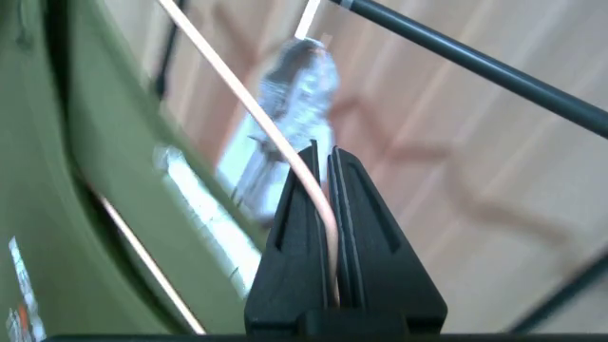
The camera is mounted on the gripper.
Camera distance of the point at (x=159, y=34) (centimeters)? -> It's 71.2 centimeters away.
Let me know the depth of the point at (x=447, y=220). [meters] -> Depth: 0.618 meters.
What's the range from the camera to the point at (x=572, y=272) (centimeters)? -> Roughly 56.2 centimeters.
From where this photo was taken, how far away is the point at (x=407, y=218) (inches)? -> 25.9 inches, roughly.
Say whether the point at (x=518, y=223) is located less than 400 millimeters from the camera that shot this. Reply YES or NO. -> NO.
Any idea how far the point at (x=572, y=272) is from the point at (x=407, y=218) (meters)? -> Just about 0.304 meters.
